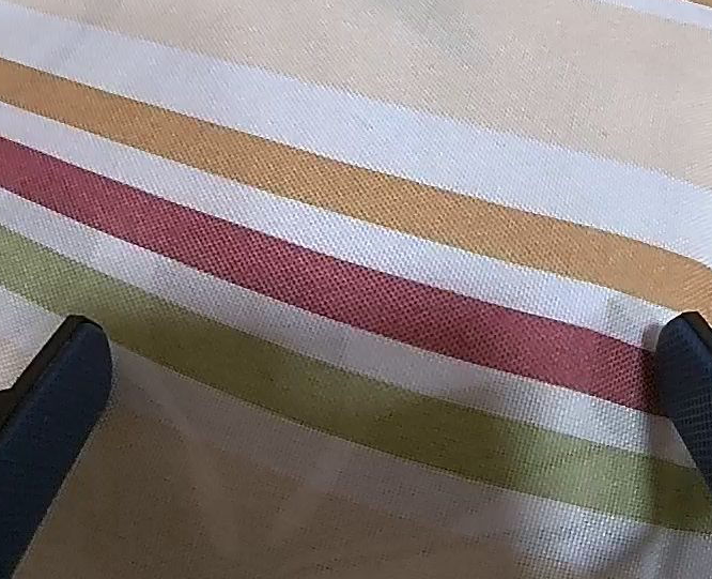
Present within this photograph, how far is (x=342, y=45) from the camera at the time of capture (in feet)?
0.487

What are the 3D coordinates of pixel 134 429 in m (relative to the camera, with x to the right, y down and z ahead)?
(-0.040, 0.027, 0.116)

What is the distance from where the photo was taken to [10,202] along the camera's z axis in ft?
0.442

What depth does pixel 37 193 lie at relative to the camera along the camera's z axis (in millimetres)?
135

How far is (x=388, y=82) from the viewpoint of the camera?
14.4 cm

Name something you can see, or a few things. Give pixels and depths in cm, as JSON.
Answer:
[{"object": "striped tablecloth", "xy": [385, 113], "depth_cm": 14.0}]

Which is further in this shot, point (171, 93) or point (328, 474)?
point (171, 93)

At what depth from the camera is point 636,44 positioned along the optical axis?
0.145 metres

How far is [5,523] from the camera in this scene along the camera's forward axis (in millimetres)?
79

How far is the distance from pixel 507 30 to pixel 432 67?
0.023 m

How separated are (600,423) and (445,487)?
0.098 ft

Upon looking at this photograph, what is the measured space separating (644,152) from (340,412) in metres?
0.085

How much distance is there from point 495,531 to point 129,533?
6.3cm

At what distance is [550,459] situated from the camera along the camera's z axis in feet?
0.362

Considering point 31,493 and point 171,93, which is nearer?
point 31,493

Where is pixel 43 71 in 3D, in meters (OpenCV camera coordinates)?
(-0.081, -0.052, 0.149)

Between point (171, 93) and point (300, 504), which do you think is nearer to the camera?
point (300, 504)

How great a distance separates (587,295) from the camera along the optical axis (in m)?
0.122
